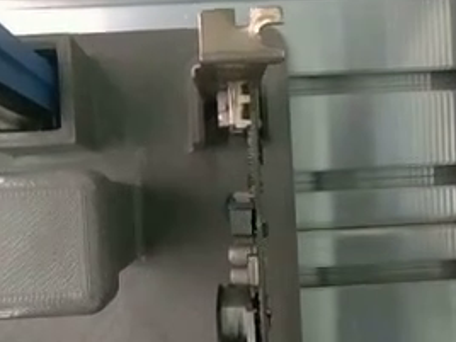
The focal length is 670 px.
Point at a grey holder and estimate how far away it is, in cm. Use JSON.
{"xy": [46, 239], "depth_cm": 12.9}
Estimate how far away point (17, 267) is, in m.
0.13
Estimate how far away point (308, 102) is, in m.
0.28
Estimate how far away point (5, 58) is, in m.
0.18
